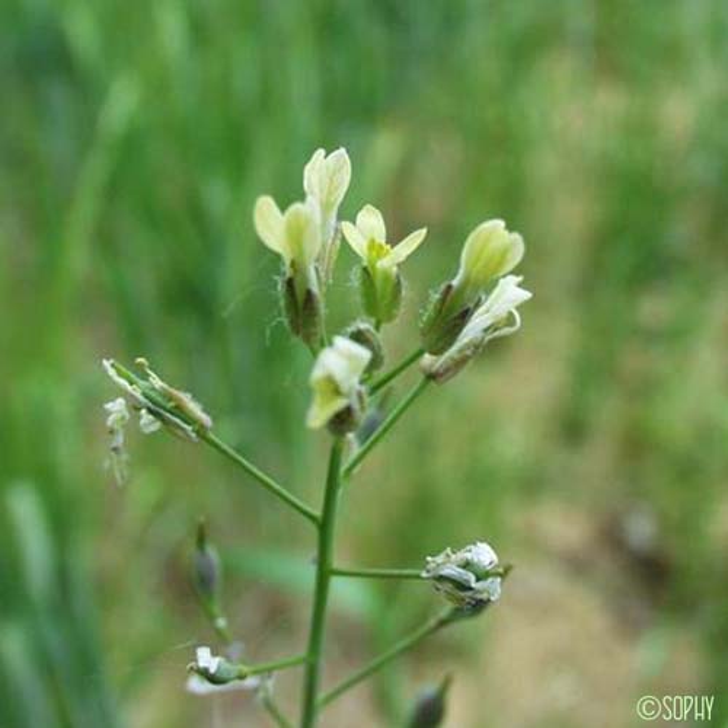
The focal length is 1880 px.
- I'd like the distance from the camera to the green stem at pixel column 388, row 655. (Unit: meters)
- 0.082 m
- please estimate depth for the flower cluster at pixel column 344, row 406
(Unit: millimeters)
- 67 mm
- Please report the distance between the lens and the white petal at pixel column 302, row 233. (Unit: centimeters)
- 6.9 cm
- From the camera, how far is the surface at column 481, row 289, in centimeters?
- 7.3 cm
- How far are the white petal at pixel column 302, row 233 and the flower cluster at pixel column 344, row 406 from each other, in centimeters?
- 0.7 cm
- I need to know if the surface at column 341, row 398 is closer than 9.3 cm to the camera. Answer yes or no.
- Yes
